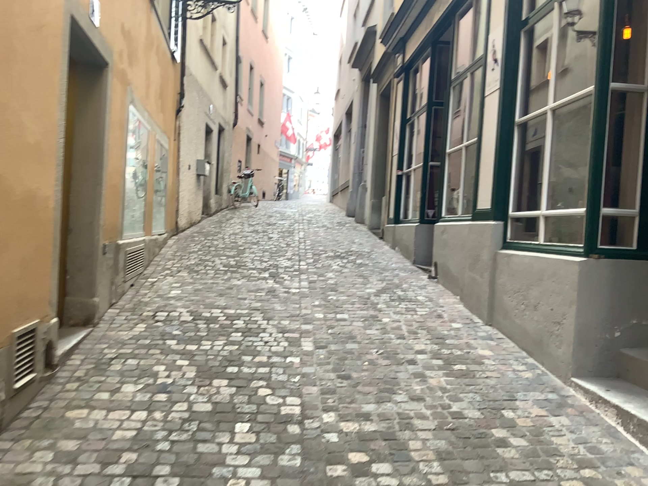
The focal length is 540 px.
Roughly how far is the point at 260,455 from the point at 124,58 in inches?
143

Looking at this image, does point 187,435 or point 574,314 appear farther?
point 574,314

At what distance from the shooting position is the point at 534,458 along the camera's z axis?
240cm

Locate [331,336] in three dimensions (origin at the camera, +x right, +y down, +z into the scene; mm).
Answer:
(95, 695, 4023)

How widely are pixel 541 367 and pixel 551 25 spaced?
8.38ft

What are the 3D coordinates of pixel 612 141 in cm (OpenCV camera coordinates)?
(180, -62, 332)

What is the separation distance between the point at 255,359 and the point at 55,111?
188 cm

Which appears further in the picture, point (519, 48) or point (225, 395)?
point (519, 48)

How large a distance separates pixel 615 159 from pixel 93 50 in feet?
11.6

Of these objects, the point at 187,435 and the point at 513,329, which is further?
the point at 513,329

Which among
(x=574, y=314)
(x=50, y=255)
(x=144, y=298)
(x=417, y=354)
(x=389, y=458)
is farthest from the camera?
(x=144, y=298)

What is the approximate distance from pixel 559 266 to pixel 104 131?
10.9 ft

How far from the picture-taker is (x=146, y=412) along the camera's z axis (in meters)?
2.71

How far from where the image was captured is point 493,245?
14.5 ft

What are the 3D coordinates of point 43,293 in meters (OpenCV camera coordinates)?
(-1.46, 0.27, 2.86)

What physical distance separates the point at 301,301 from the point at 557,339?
2.31m

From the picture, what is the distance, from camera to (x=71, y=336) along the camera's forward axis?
3.82 metres

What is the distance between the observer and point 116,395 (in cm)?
290

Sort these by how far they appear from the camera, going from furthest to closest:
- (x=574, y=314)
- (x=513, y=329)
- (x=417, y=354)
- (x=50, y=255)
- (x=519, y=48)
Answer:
(x=519, y=48)
(x=513, y=329)
(x=417, y=354)
(x=574, y=314)
(x=50, y=255)

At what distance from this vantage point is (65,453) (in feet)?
7.58

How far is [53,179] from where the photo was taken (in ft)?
9.24

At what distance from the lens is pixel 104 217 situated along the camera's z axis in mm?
4109

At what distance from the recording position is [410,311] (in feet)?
15.5
